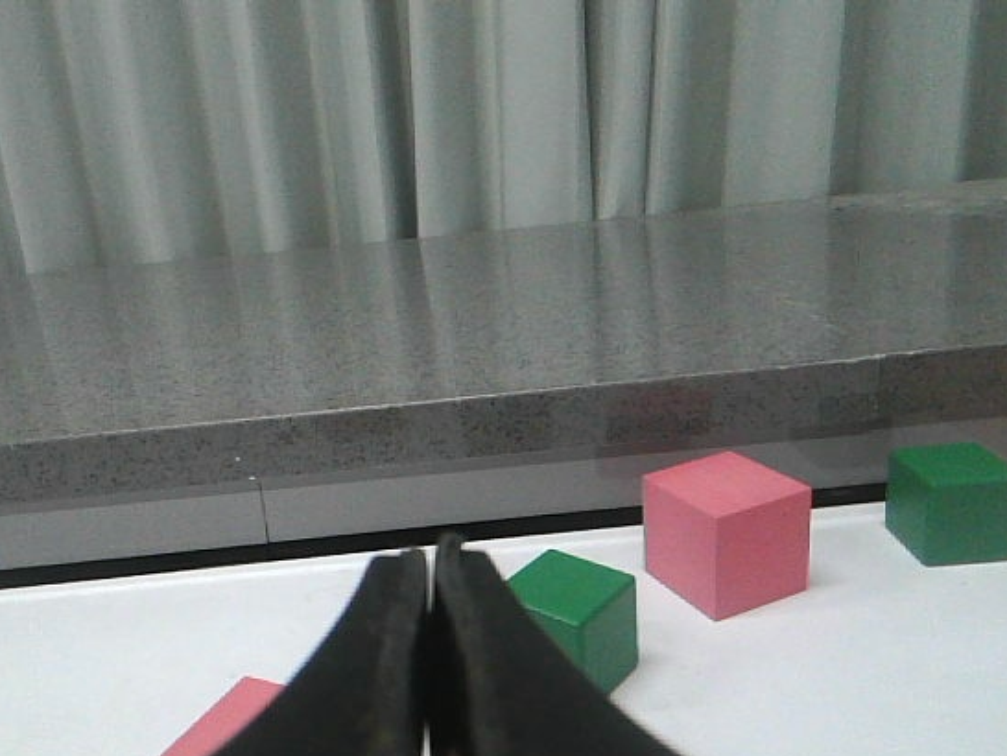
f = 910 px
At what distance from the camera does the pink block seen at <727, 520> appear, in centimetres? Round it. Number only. 44
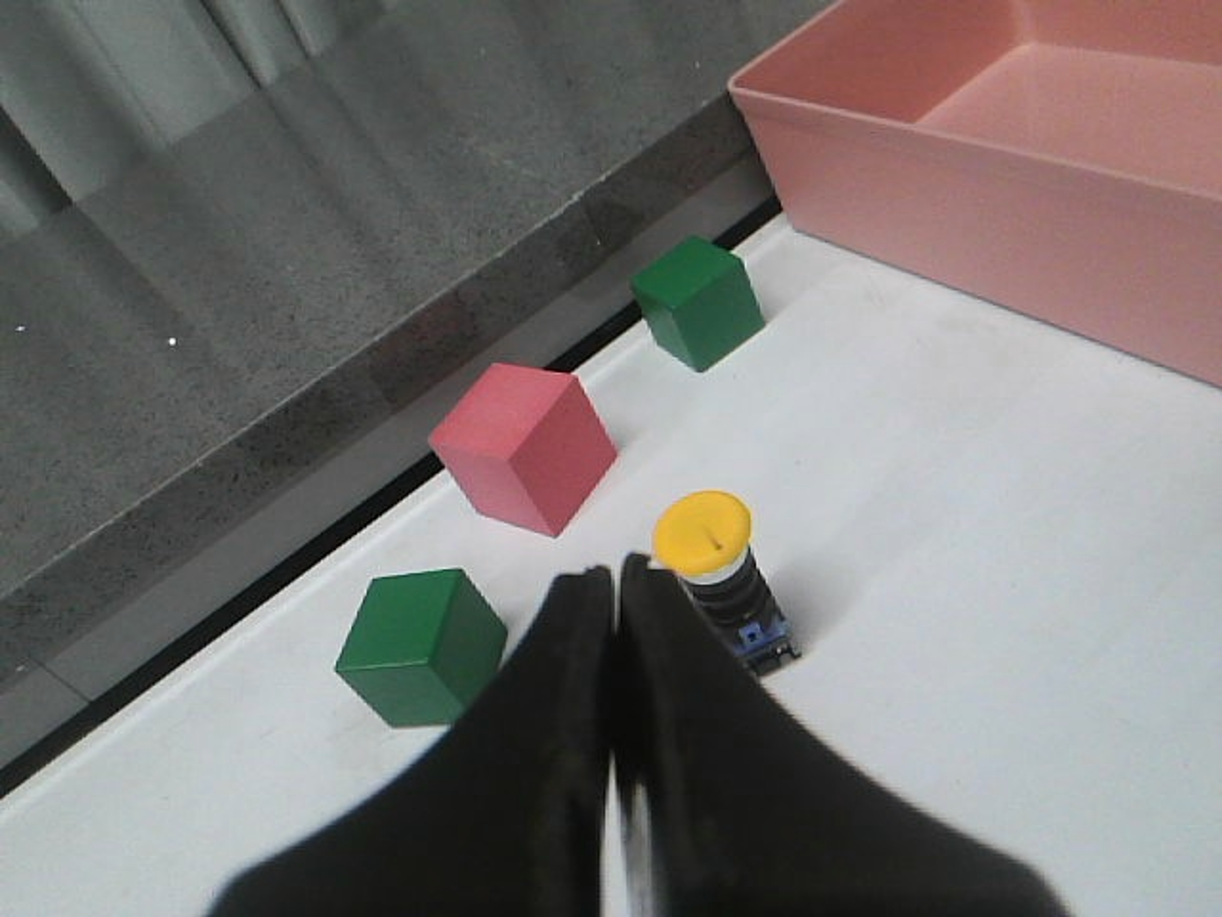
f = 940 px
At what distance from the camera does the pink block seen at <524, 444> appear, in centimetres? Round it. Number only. 44
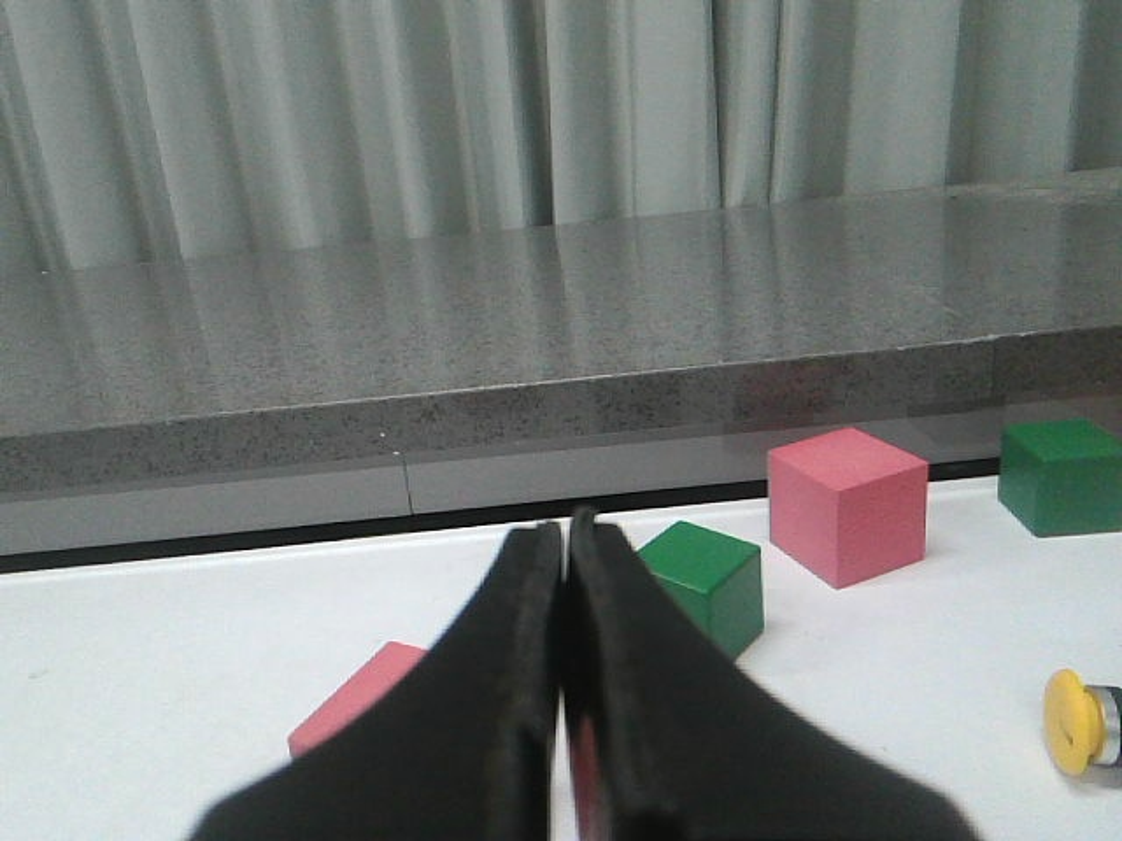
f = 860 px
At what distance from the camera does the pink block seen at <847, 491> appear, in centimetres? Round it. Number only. 44
